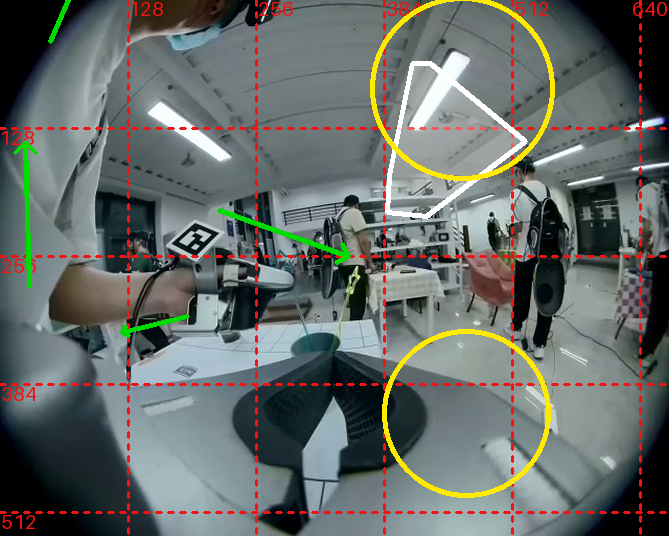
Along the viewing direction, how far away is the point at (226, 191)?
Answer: 2.88 meters
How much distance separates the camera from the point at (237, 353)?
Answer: 0.42 meters
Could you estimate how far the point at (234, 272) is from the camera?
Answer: 0.20 meters
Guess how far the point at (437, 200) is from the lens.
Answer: 2.52 meters
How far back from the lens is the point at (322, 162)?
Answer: 2.79 meters
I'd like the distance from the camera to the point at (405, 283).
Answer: 1.36 meters
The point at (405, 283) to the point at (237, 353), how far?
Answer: 1.34 meters
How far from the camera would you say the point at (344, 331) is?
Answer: 0.50 meters
